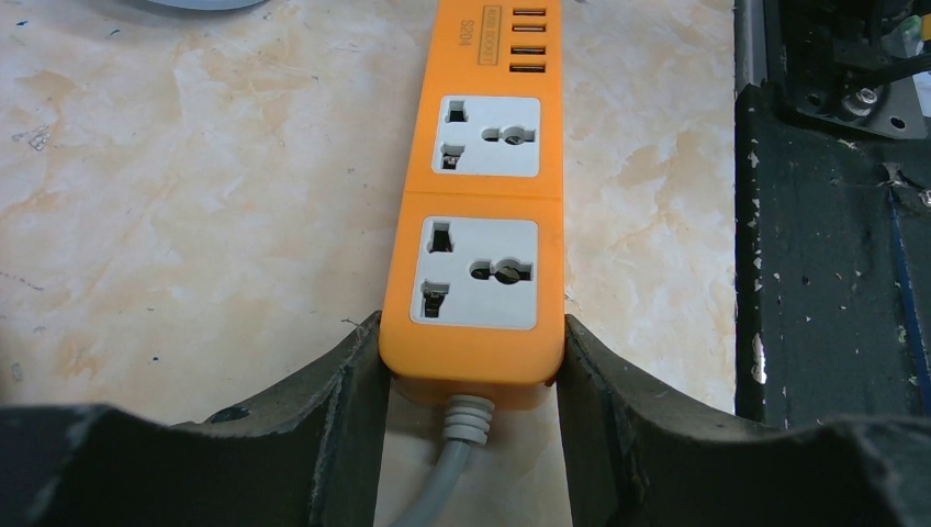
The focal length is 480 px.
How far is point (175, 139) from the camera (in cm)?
17.8
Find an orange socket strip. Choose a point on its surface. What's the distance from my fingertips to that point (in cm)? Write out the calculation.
Where the fingertips would meet: at (473, 325), depth ≈ 14.9 cm
Orange socket strip: at (483, 169), depth ≈ 14.8 cm
Ahead = object depth - fingertip depth = 14.8 - 14.9 = -0.1 cm
Right of the fingertips ≈ 0.3 cm
Down from the fingertips ≈ -4.9 cm
Total distance = sqrt(ahead^2 + right^2 + down^2) = sqrt((-0.1)^2 + 0.3^2 + (-4.9)^2) = 4.9 cm
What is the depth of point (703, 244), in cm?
19.1
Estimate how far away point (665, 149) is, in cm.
21.0
